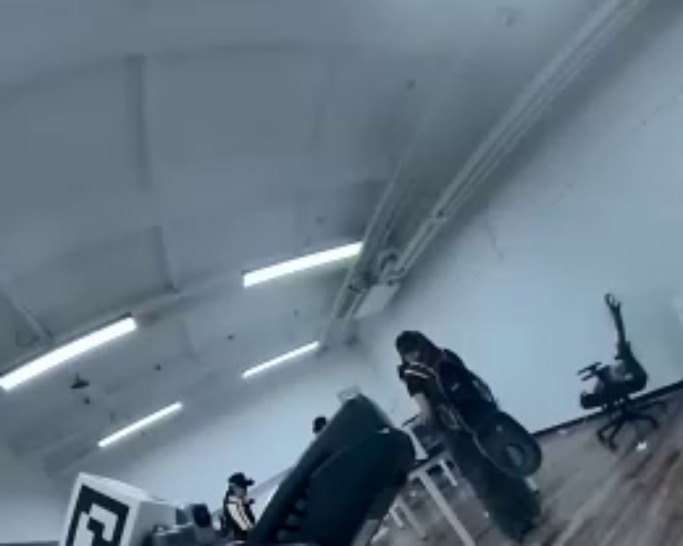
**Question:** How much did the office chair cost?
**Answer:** Can't tell from the photo.

**Question:** Let me know the depth of the point located at (324, 471). Tell me briefly.
**Answer:** Approximately 0.24 m.

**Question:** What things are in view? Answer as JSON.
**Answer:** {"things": ["people", "office chair", "ceiling lights", "ceiling pipes", "white box with a black and white marker", "large dark object", "white table legs", "walls", "floor"]}

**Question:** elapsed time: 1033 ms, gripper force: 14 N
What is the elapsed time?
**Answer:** 1033 ms

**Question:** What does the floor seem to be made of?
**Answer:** Wood or wood-look planks.

